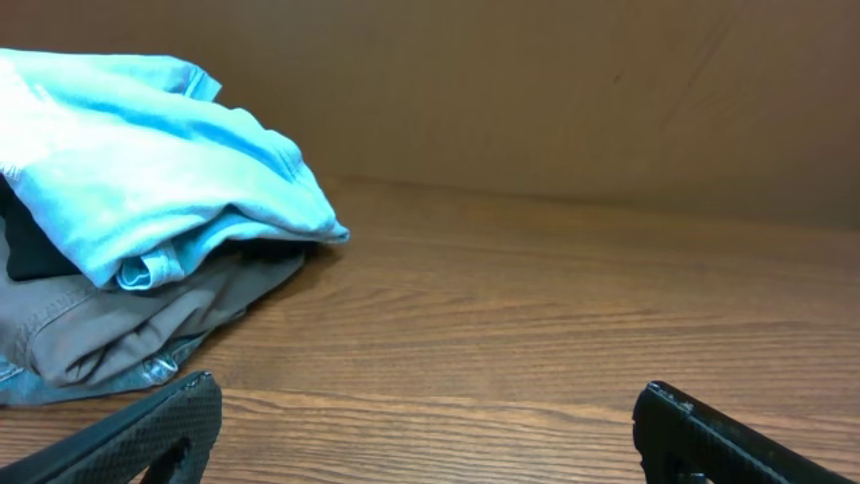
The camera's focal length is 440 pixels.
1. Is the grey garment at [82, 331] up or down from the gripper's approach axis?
Go down.
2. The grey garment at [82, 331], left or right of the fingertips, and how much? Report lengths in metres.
Something like 0.185 m left.
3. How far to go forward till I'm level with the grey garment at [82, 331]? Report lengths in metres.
Looks like 0.114 m.
